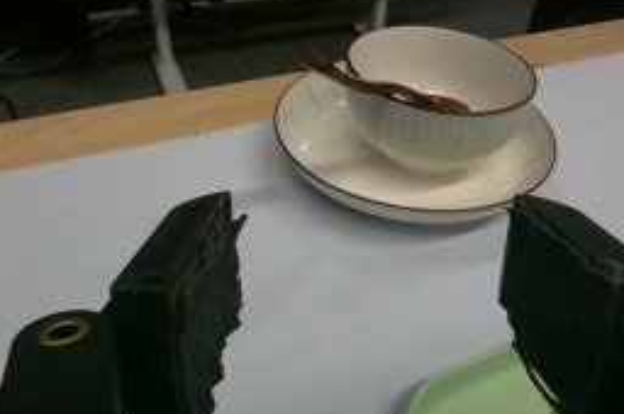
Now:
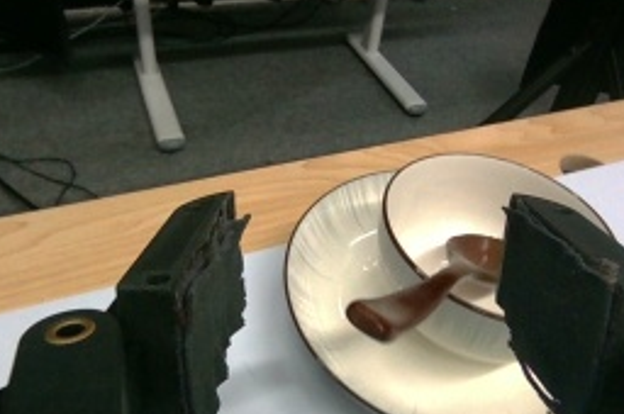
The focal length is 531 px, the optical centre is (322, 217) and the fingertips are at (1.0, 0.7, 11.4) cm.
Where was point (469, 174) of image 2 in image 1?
[444, 47]
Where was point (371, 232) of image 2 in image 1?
[346, 101]
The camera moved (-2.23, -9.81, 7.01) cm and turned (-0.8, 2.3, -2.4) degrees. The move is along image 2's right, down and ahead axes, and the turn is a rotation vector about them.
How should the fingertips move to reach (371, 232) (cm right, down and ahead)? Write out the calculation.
Same point in image 1: (346, 101)
Lens distortion: small
With the camera's turn undone = (346, 101) rotated by (0.8, -2.3, 2.4) degrees = (330, 94)
Disparity in y = 94 − 232 = -138 px
Pixels from centre = 94 − 217 = -123 px
Depth = (focal length × move down − pixels from centre × move ahead) / disparity = (531 × (-9.81) − (-123) × 7.01) / (-138) = (-5209.11 − (-862.23)) / (-138) = -4346.88 / (-138) = 31.5 cm
Right of the camera = (x − centre x) × depth / focal length = (371 − 322) × 31.5 / 531 = 2.9 cm
Down from the camera = (y − centre y) × depth / focal length = (232 − 217) × 31.5 / 531 = 0.9 cm
From the fingertips = (right, down, depth) − fingertips = (2.9, 0.9, 31.5) − (1.0, 0.7, 11.4) = (1.9, 0.2, 20.1) cm
Is that point where the fingertips would close? no
